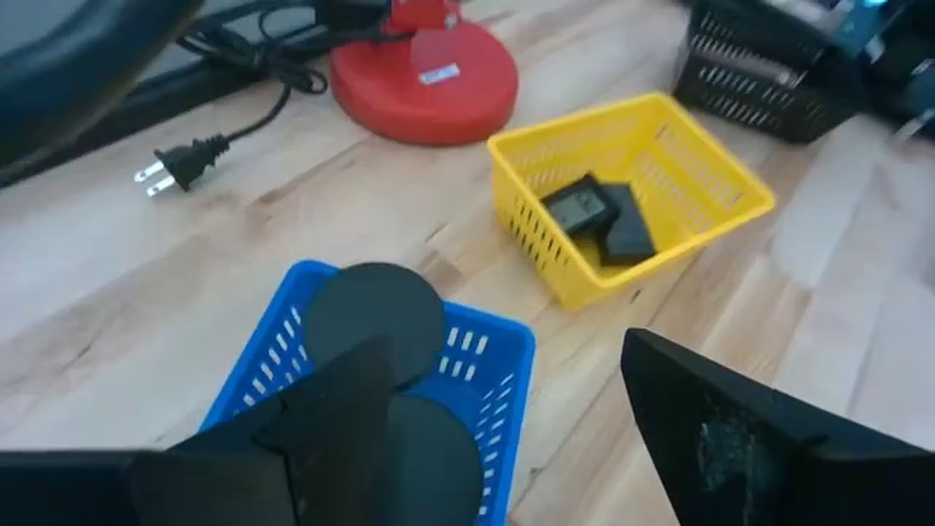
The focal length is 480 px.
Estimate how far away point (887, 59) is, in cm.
46.3
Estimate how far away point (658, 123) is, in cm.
34.0
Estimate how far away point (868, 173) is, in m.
0.427
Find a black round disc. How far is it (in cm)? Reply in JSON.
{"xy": [377, 300], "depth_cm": 15.8}
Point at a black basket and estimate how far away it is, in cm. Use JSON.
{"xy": [791, 67], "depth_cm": 46.5}
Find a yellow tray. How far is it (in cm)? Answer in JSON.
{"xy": [634, 140], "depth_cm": 35.3}
